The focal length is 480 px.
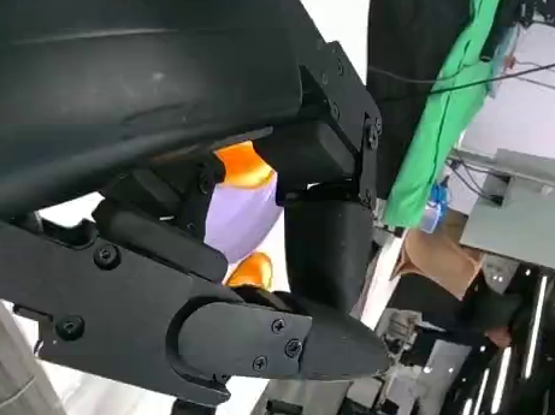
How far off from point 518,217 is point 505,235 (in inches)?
3.68

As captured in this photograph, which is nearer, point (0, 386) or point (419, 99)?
point (419, 99)

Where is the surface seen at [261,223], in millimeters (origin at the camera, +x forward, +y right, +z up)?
(462, -15, -16)

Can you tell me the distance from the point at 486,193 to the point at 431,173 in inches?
22.15

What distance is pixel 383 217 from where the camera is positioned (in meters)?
1.024

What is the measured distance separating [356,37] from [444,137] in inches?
17.89

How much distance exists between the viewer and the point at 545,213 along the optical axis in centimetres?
133.6

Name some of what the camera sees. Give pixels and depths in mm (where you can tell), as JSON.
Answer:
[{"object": "plate", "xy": [241, 219], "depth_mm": 449}, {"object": "orange bread", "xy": [243, 165]}]

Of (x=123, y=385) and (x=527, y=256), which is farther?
(x=527, y=256)

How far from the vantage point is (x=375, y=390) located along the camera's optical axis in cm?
529.7

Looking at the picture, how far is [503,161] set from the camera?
1491 mm

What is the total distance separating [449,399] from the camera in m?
5.135

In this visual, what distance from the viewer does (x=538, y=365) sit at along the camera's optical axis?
14.665ft

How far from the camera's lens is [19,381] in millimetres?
1315

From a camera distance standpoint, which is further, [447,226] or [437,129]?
[447,226]

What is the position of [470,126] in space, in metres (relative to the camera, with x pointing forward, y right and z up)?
(2.178, 0.896, 0.377)

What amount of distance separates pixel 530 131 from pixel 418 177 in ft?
4.665

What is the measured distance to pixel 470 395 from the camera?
501.9 cm
